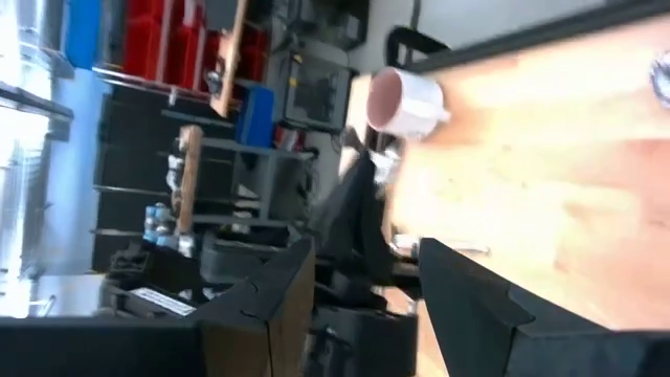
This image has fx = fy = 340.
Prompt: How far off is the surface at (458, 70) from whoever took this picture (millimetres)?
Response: About 510 mm

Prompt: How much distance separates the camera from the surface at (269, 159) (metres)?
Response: About 2.647 m

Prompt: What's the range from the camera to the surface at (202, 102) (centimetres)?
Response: About 374.9 cm

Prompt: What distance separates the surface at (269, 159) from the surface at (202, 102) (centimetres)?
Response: About 164.1 cm

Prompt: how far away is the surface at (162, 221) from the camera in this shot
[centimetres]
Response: About 299.3 cm

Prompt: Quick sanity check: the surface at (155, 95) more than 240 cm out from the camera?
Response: Yes

